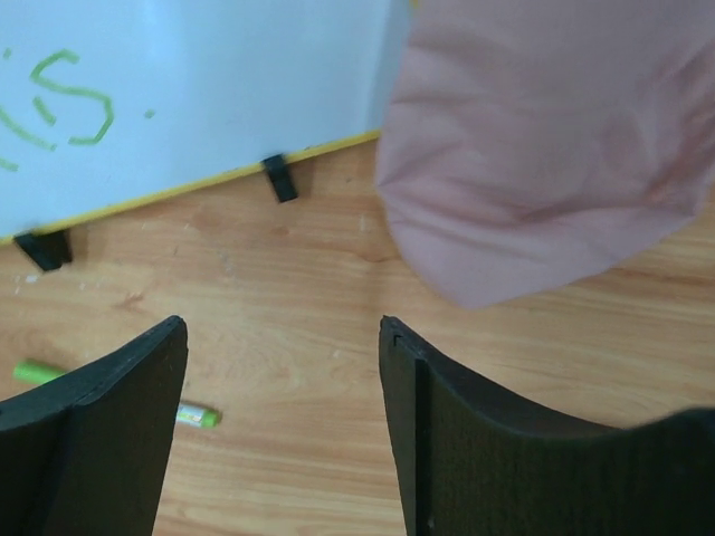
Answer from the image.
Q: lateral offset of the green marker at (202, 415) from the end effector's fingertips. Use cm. left by 6 cm
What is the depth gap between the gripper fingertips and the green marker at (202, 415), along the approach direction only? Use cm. 4 cm
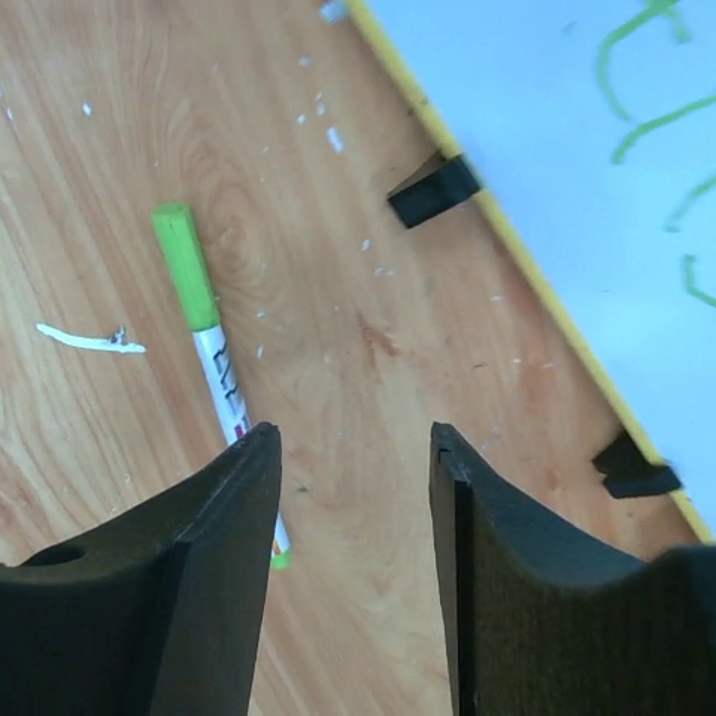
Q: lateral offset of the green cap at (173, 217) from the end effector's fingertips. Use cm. left by 6 cm
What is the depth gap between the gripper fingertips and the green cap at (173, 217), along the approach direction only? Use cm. 8 cm
